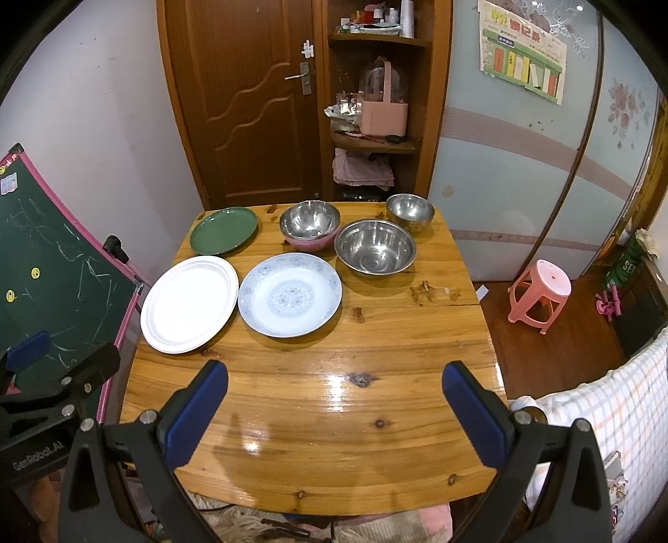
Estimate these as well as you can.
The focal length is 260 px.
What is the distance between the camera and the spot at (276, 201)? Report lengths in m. 1.634 m
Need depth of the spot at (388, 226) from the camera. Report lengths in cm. 50.0 cm
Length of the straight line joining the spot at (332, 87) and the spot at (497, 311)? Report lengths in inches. 58.6 in
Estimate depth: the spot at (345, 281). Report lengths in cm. 47.3 cm
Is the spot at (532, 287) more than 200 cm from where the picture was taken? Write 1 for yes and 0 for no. 0
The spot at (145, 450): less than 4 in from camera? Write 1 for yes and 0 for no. 1
